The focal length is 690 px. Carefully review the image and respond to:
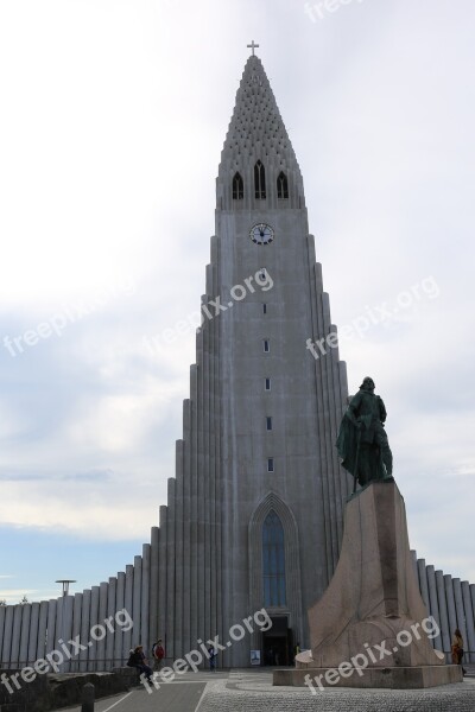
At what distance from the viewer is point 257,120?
1854 inches

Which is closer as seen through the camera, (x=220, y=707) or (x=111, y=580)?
(x=220, y=707)

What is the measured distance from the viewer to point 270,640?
3481 centimetres

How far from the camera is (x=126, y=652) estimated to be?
112 ft

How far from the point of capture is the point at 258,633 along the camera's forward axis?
34.8 meters

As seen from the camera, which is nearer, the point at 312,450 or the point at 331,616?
the point at 331,616

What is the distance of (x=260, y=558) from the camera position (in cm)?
3612

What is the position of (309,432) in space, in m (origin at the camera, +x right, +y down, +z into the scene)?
(3.95, 4.22, 38.22)

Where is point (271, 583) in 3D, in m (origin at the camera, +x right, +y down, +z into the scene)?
(1.75, 11.77, 35.94)

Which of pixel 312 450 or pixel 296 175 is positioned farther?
pixel 296 175

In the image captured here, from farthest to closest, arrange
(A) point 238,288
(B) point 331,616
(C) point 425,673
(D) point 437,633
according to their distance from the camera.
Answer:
(A) point 238,288
(D) point 437,633
(B) point 331,616
(C) point 425,673

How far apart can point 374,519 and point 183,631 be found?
22.8 m

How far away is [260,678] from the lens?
688 inches

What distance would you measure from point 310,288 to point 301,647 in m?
19.9

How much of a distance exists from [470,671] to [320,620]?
15.1 metres

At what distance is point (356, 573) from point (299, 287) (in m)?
28.5

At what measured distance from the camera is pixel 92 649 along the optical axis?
34094 mm

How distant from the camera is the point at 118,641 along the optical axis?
1347 inches

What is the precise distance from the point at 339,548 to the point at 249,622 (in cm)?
582

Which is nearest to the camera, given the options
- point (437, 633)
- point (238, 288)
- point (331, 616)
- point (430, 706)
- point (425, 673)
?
point (430, 706)

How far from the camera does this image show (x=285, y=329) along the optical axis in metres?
40.7

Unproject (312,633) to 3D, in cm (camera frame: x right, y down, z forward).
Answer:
(163, 601, 1505)

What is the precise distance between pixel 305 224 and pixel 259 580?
846 inches
